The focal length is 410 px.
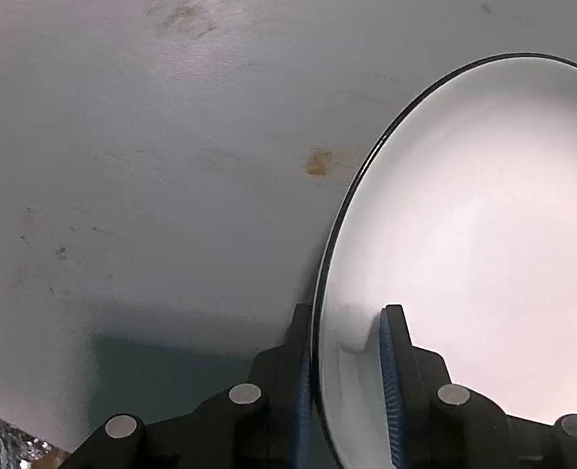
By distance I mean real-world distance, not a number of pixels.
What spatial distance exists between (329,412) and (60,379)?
0.098 metres

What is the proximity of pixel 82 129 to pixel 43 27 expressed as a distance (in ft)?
0.138

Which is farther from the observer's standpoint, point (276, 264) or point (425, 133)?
point (276, 264)

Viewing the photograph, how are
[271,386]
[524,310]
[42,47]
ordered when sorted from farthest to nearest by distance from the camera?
[524,310]
[42,47]
[271,386]

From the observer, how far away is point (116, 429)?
70mm

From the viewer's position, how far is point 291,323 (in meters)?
0.138

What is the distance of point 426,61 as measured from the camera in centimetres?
13.7

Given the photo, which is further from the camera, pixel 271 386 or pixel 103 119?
pixel 103 119

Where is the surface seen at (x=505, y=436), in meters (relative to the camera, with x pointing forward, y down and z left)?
(0.059, 0.037, -0.037)

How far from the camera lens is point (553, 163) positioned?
126 millimetres

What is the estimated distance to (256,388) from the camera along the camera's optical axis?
0.082 m

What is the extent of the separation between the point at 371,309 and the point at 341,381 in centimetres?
2.4

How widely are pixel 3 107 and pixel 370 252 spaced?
0.132m

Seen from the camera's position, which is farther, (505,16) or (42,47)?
(505,16)

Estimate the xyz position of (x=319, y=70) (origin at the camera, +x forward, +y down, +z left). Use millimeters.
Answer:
(130, -55, -9)

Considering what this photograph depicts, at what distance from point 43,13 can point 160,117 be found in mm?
62

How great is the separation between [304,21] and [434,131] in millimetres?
59

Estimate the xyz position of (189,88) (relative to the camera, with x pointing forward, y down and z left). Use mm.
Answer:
(122, -46, 33)

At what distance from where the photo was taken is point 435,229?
0.125m

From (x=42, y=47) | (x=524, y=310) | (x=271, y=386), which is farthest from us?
(x=524, y=310)

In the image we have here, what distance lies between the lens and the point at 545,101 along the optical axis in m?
0.116

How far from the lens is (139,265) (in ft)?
0.416

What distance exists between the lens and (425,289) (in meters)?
0.127
